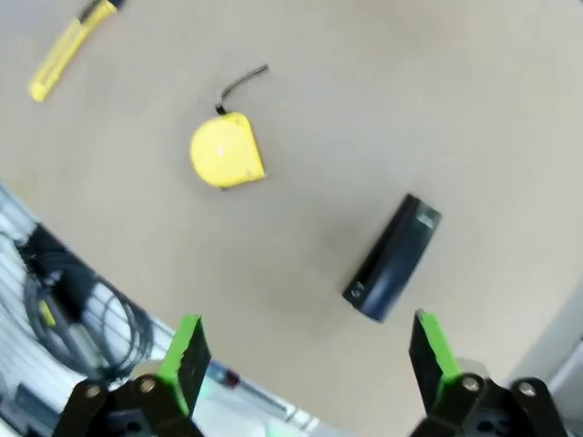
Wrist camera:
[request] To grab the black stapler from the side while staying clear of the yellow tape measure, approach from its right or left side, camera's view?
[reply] right
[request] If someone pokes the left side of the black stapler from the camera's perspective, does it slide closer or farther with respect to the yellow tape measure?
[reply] farther
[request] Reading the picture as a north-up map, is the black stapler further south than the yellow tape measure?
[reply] yes
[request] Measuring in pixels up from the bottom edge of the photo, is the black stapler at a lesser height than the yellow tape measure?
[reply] yes
